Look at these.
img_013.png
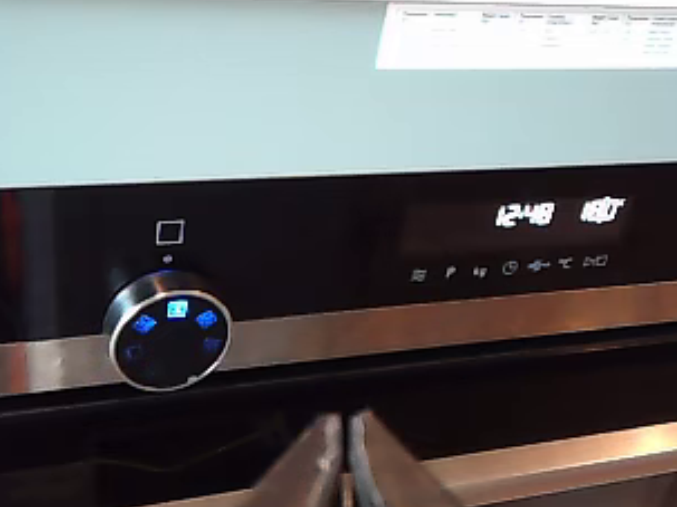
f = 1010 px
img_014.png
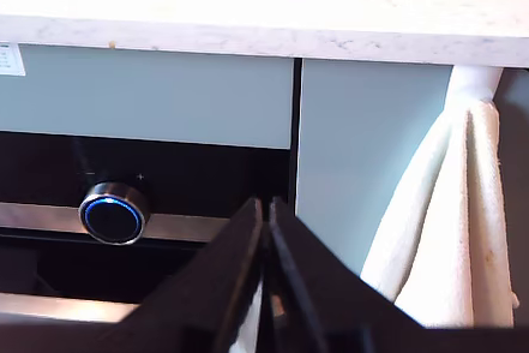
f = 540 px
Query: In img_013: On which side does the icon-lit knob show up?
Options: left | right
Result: left
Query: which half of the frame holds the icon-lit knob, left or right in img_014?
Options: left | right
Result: left
